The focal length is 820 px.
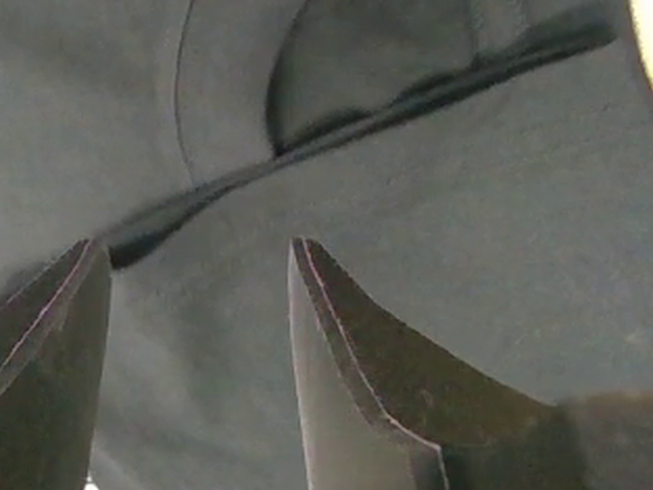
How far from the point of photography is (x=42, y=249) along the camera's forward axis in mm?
232

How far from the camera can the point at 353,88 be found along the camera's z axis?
0.188 metres

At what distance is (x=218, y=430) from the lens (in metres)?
0.270

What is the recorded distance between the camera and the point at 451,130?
188 millimetres

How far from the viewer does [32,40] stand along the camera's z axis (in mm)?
186

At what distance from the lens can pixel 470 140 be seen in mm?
190

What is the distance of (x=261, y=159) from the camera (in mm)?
202

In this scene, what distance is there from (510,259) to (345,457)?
0.138m

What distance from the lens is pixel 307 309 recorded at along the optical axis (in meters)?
0.116

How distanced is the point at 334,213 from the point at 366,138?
0.079 feet

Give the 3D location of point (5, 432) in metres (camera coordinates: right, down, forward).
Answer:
(-0.032, 0.019, 0.080)

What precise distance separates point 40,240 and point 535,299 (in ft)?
0.446

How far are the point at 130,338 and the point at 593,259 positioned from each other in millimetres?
134

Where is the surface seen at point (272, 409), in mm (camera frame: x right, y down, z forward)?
(-17, 50, 259)

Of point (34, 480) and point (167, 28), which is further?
point (167, 28)

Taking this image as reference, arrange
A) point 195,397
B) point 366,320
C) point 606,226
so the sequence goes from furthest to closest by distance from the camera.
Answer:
1. point 195,397
2. point 606,226
3. point 366,320

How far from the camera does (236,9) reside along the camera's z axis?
0.176m

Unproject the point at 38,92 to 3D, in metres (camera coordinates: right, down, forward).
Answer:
(-0.072, -0.038, 0.196)

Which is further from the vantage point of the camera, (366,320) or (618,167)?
(618,167)

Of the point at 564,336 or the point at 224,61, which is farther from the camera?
the point at 564,336

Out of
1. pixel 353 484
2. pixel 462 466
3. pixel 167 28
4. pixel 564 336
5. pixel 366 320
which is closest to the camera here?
pixel 462 466

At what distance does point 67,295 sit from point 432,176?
0.108 m

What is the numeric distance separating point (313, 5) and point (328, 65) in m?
0.015
